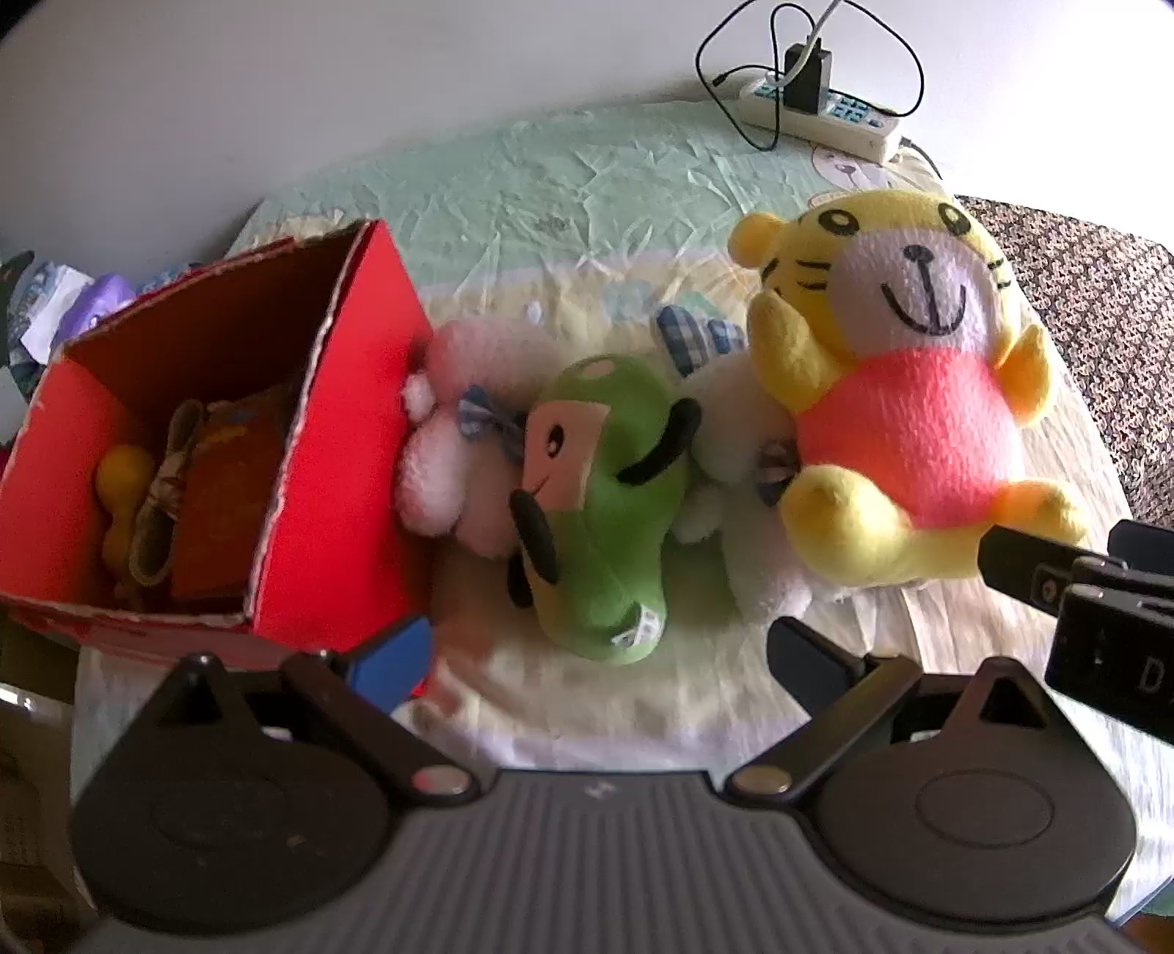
Horizontally in the image, the red box at [308, 470] is, relative to the white plush at [742, 514], to the left.
The move from the white plush at [742, 514] to the green plush at [608, 500] in camera left/right, up/down and forward/back is 6 cm left, 1 cm up and 2 cm back.
In this photo, the way the pink plush at [447, 470] must go, left or right, to reach the white plush at [742, 514] is right.
